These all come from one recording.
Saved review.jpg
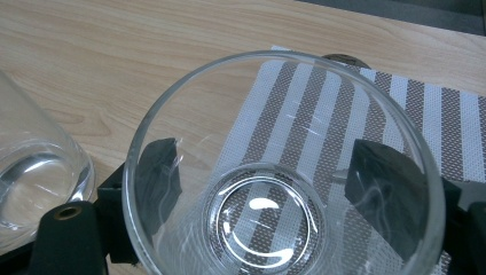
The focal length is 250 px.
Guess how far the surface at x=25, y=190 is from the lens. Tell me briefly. 14.3 centimetres from the camera.
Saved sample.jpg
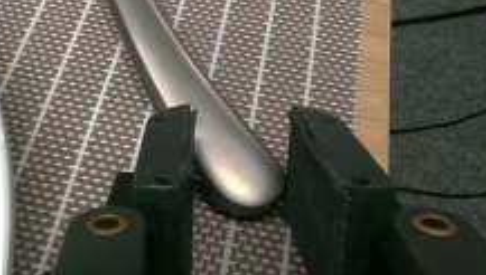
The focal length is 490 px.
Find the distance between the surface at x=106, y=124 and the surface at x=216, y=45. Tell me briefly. ~3.7 centimetres
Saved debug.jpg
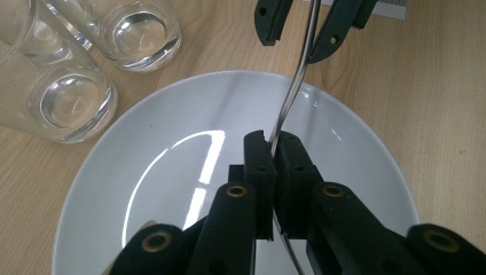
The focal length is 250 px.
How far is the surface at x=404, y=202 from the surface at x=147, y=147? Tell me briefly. approx 16.0 centimetres
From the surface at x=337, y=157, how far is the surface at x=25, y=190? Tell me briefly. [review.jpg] 17.9 centimetres or so.
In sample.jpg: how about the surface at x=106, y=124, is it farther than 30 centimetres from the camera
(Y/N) N
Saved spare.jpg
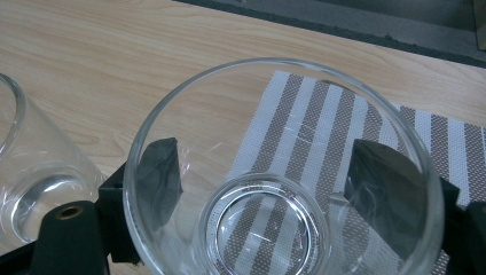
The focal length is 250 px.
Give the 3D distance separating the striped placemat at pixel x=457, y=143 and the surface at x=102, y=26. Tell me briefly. Roughly 33.6 centimetres.
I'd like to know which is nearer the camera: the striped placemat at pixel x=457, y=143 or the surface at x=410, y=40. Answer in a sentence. The striped placemat at pixel x=457, y=143 sits closer.
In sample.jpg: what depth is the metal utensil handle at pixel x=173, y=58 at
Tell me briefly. 11.1 centimetres.
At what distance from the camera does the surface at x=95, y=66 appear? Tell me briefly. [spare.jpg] 22.8 centimetres, roughly.
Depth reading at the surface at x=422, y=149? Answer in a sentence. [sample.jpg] It's roughly 81.7 centimetres from the lens.
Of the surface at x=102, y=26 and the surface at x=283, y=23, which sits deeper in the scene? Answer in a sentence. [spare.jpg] My answer is the surface at x=283, y=23.
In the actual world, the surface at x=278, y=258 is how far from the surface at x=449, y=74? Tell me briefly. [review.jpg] Looks like 18.4 centimetres.
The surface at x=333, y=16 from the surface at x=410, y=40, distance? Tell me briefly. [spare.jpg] About 37.2 centimetres apart.
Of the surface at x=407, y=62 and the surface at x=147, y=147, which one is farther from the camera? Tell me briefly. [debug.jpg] The surface at x=407, y=62, by depth.
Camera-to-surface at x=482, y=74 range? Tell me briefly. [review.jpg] Roughly 18.2 centimetres from the viewpoint.
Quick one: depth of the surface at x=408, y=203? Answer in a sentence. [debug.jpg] I'd estimate 13.8 centimetres.
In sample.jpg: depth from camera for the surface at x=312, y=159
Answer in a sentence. I'd estimate 8.3 centimetres.
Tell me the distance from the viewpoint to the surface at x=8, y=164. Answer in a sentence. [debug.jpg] That's 18.1 centimetres.
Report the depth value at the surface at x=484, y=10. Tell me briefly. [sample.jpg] Maybe 95.8 centimetres.
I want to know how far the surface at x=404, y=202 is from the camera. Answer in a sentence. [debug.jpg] The depth is 13.9 centimetres.
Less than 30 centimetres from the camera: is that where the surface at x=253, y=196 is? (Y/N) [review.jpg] Y
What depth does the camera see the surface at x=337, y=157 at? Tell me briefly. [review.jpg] About 13.6 centimetres from the camera.
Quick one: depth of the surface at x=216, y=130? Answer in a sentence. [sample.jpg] The surface at x=216, y=130 sits about 9.7 centimetres away.
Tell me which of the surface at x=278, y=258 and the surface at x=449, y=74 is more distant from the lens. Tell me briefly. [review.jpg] Probably the surface at x=449, y=74.
